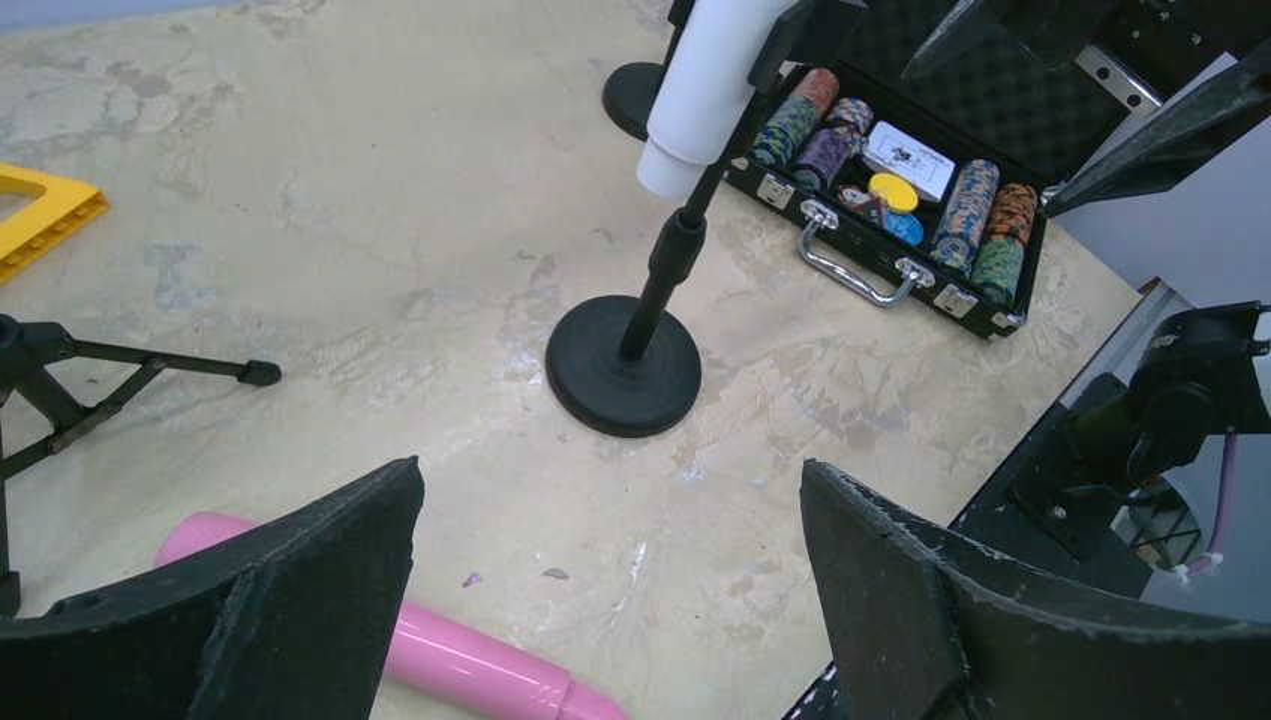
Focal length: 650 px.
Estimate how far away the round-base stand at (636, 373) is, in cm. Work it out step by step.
True size ≈ 10.8 cm
Endpoints: (551, 335), (694, 400)
Size in the image = √((694 - 551)² + (400 - 335)²) = 157 px
Distance from the camera = focal length × true size / size in the image = 650 × 10.8 / 157 = 44.7 cm
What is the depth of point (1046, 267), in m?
0.66
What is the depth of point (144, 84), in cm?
48.3
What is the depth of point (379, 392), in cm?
40.2
